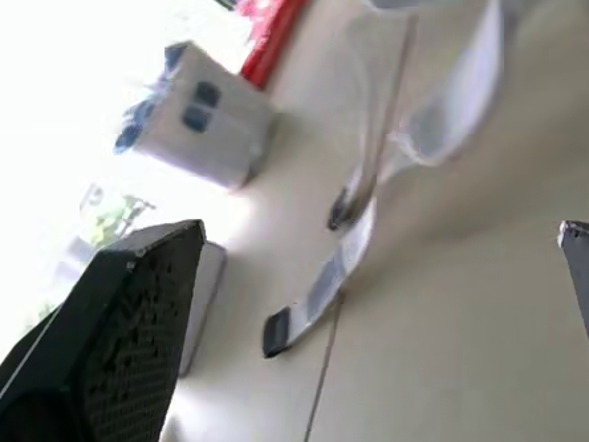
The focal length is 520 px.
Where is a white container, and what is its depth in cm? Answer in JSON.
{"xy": [208, 121], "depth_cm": 49.1}
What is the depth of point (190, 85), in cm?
48.3
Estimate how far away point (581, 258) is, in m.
0.096
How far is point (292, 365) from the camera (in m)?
0.301
